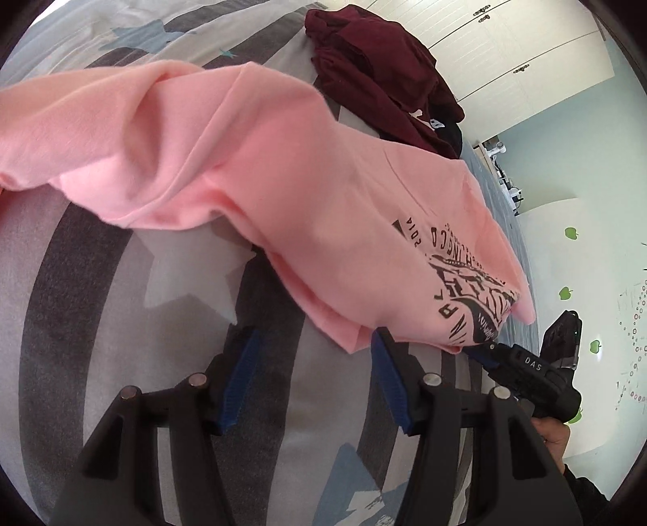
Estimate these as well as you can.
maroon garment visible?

yes

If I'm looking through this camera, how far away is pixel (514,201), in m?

1.139 meters from the camera.

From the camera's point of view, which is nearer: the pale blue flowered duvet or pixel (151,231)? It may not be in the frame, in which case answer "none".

none

